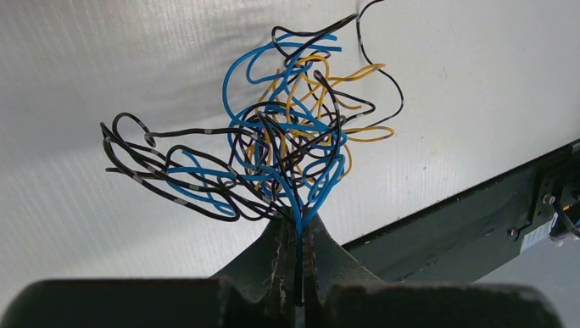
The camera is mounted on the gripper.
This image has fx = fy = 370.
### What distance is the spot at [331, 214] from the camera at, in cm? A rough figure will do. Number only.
27

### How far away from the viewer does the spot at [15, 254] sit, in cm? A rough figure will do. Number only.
18

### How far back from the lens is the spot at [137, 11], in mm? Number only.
169

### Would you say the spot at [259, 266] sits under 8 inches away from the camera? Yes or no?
Yes.

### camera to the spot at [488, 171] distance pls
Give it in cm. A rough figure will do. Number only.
34

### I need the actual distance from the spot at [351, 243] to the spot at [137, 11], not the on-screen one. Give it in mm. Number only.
218

